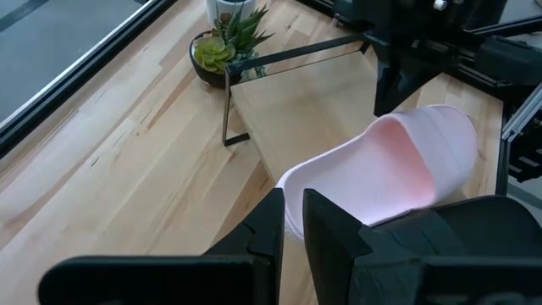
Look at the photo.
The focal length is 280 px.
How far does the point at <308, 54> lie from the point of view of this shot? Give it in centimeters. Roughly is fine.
36 centimeters.
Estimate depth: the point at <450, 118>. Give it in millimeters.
273 millimeters.
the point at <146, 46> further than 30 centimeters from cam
Yes.
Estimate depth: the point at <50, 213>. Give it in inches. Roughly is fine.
15 inches.
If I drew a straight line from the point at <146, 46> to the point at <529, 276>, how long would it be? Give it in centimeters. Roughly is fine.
59 centimeters.
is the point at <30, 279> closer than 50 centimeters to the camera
Yes.
